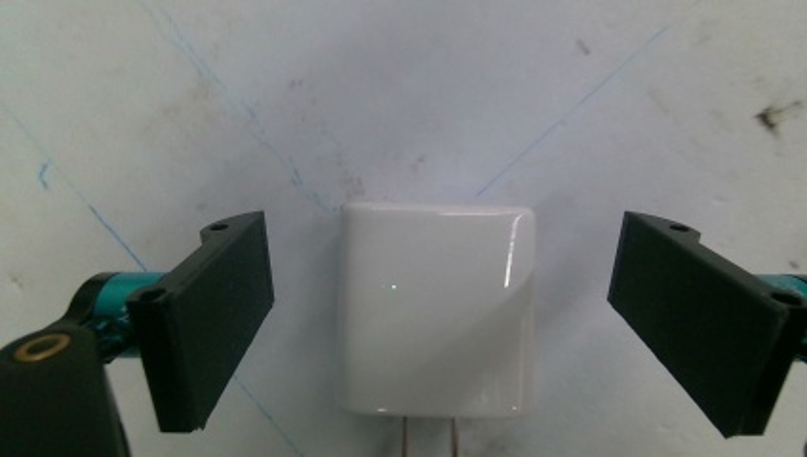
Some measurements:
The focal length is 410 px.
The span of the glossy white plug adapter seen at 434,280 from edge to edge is 4.8 centimeters.
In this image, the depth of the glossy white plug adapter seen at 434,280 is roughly 10.1 centimeters.
